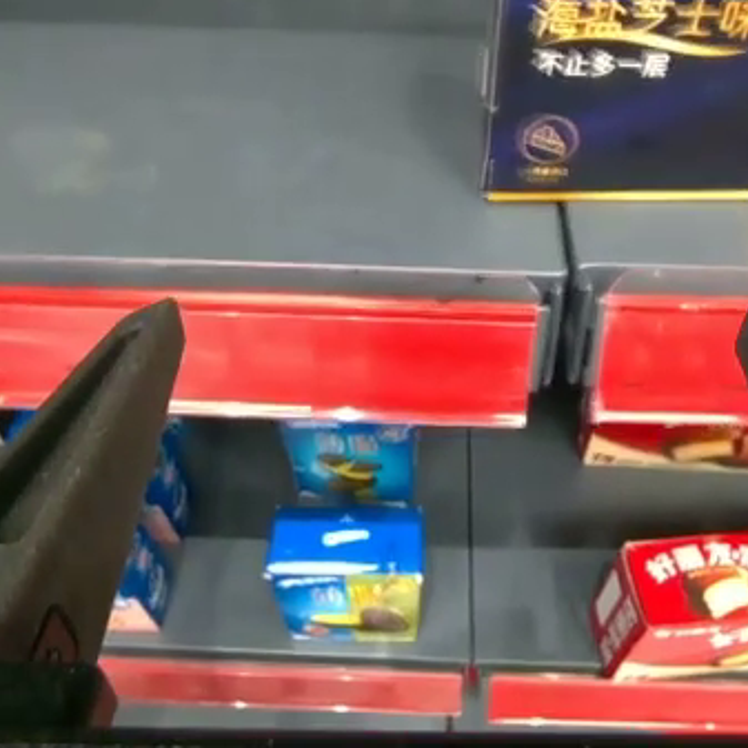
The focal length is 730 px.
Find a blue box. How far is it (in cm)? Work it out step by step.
Position in the image: (351, 458)
Edge pixels: (291, 462), (413, 462)
Apparent size = 413 - 291 = 122 px
Real size ≈ 9.6 cm
Distance from the camera = focal length · real size / apparent size = 730 · 9.6 / 122 = 57.4 cm
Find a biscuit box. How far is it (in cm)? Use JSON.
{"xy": [711, 72], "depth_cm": 19.6}
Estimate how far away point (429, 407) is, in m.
0.225
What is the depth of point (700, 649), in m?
0.475
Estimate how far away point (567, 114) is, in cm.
20.7
